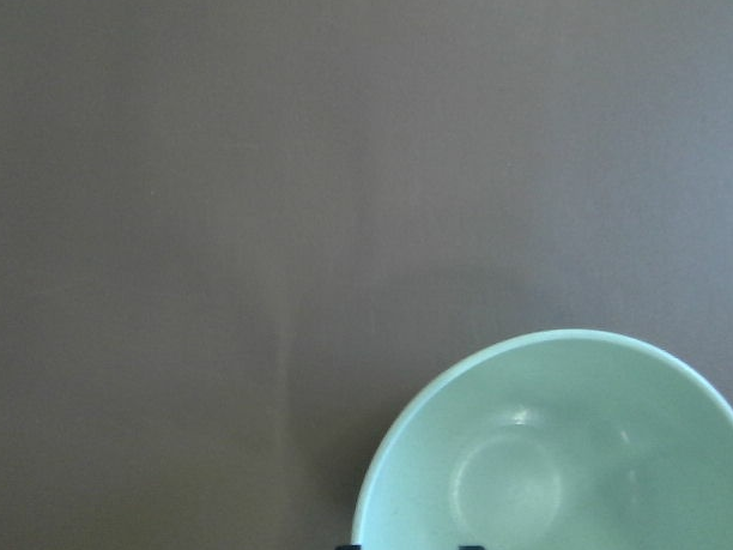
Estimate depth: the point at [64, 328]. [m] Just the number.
0.208
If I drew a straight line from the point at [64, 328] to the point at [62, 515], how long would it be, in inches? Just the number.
2.7
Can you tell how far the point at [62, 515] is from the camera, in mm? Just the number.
205
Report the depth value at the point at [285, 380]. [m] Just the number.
0.215
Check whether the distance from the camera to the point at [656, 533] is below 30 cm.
yes
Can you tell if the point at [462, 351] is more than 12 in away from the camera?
no
